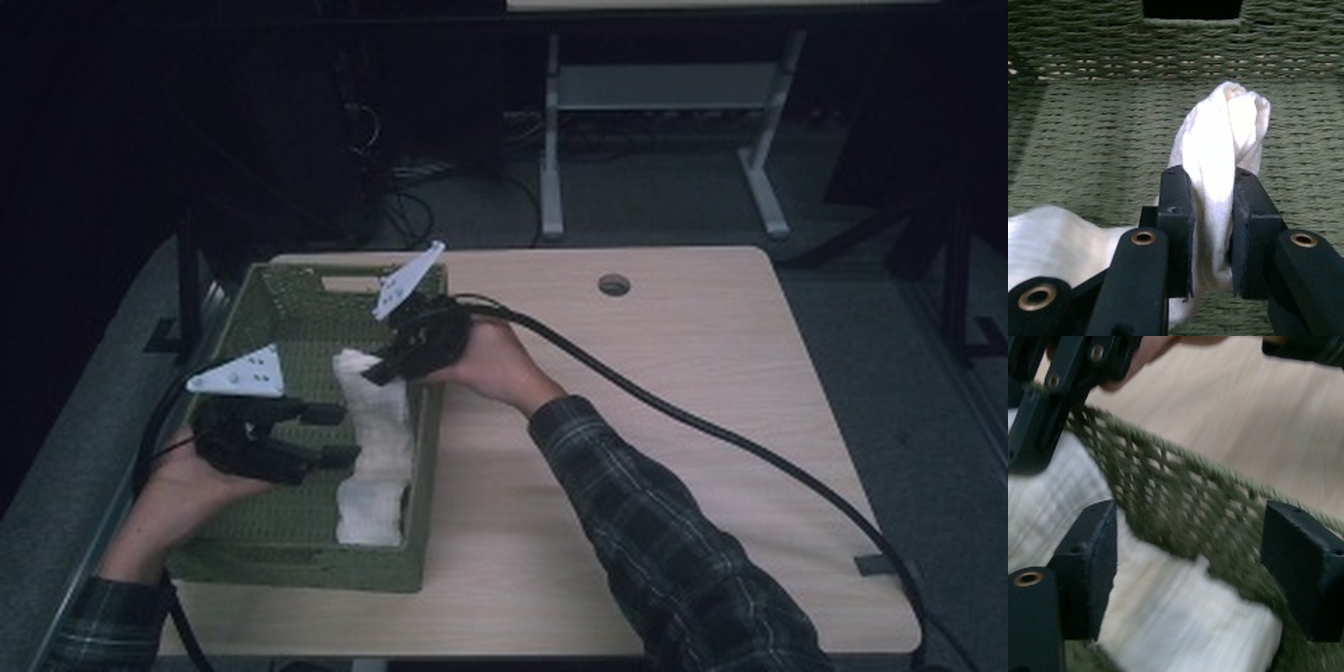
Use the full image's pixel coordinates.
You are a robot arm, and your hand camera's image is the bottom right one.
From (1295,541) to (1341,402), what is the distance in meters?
0.411

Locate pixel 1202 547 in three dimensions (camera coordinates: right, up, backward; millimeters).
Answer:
(19, -31, -221)

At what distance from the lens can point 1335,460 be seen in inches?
13.98

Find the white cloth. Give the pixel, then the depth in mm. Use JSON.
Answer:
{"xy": [1169, 611], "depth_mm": 213}

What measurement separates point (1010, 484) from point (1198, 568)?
0.144 meters

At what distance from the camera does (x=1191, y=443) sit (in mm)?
344

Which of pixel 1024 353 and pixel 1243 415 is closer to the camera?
pixel 1024 353

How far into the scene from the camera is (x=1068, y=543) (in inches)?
2.96

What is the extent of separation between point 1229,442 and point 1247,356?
0.190m

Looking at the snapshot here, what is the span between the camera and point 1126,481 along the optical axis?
0.213 metres

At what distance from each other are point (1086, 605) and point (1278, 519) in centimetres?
6.1

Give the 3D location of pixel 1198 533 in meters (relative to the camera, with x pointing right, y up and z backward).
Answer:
(0.015, -0.020, -0.212)

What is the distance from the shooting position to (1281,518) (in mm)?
94

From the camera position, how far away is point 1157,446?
0.577 ft

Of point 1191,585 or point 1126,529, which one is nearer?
point 1191,585

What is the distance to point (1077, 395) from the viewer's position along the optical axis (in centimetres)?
13.8

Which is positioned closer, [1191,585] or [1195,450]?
[1191,585]

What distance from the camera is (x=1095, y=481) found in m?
0.182
